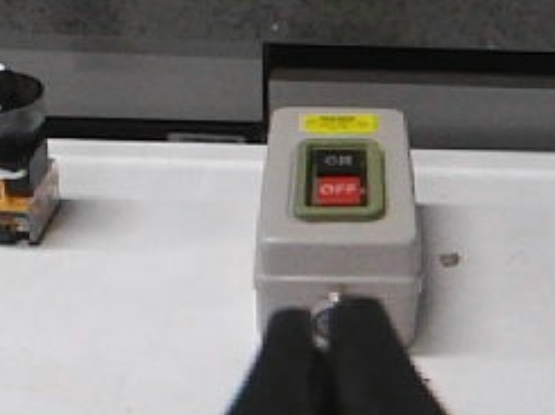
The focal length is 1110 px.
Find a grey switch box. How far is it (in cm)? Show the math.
Position in the image: (336, 207)
Endpoints: (258, 217), (418, 228)
Size in pixels = sqrt((418 - 258)**2 + (228 - 217)**2) = 160 px
Physical size ~ 5.7 cm
Depth = focal length * physical size / size in pixels = 1110 * 5.7 / 160 = 39.5 cm
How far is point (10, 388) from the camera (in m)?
0.385
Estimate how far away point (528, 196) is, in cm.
49.8
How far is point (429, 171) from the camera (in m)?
0.516
